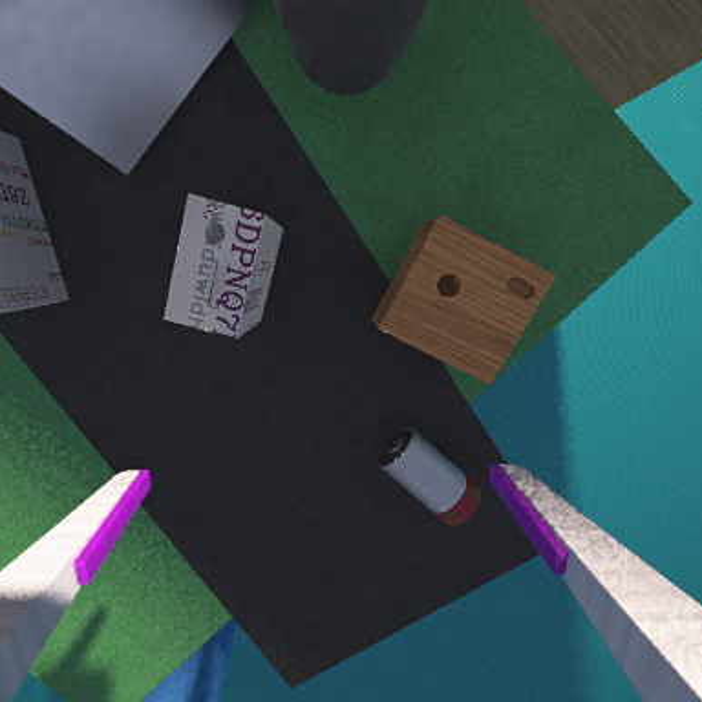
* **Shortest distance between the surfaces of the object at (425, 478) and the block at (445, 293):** 5 centimetres
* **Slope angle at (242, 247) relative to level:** 0 degrees
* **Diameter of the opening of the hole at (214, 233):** 1 centimetre
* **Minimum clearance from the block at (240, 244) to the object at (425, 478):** 12 centimetres
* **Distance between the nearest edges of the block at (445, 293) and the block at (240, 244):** 7 centimetres
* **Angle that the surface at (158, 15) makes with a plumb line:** 39 degrees
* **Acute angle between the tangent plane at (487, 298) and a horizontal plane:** 0 degrees
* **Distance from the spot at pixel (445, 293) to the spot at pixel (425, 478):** 11 centimetres
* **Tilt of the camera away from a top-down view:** 11 degrees
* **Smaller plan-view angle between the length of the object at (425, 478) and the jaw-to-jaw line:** 43 degrees
